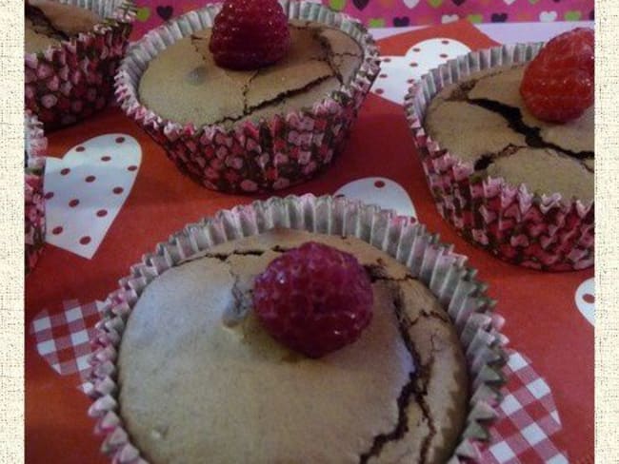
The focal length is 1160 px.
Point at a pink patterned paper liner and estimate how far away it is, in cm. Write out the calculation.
Location: (492, 196)
Opposite edges: (426, 74), (555, 270)
Apparent size = √((555 − 426)² + (270 − 74)²) = 235 px
Physical size ≈ 5.7 cm
Depth = focal length × physical size / apparent size = 1160 × 5.7 / 235 = 28.1 cm
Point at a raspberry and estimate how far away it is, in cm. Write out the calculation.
Location: (313, 299)
Opposite edges: (253, 294), (371, 303)
Apparent size = √((371 − 253)² + (303 − 294)²) = 118 px
Physical size ≈ 2.2 cm
Depth = focal length × physical size / apparent size = 1160 × 2.2 / 118 = 21.6 cm
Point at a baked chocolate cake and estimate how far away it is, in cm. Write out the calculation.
Location: (251, 89)
Opposite edges: (139, 95), (362, 59)
Apparent size = √((362 − 139)² + (95 − 59)²) = 226 px
Physical size ≈ 5.9 cm
Depth = focal length × physical size / apparent size = 1160 × 5.9 / 226 = 30.3 cm
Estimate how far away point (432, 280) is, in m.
0.250
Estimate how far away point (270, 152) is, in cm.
29.8
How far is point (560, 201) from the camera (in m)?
0.268
